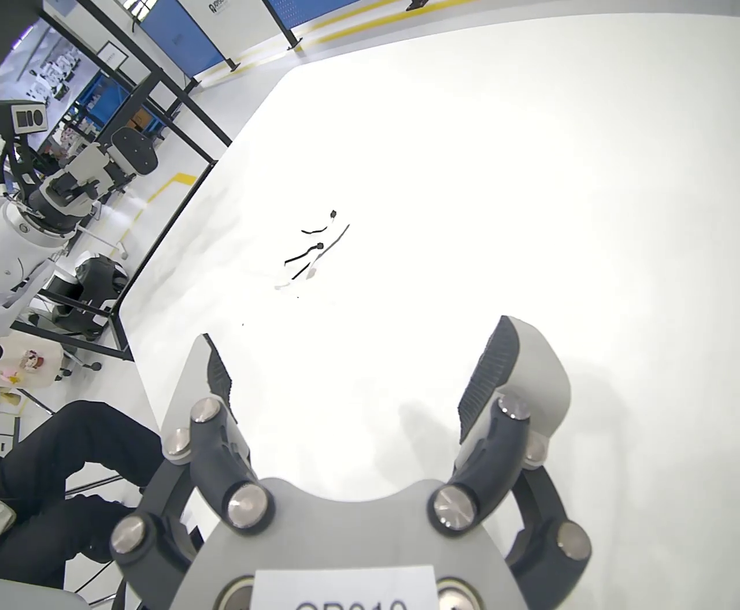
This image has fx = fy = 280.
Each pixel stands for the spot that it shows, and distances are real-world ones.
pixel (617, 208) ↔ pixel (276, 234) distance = 321 mm.
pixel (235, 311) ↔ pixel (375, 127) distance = 277 mm.
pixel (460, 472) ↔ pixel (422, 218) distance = 211 mm.
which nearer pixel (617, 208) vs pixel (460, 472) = Pixel (460, 472).
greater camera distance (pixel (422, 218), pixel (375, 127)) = Pixel (375, 127).
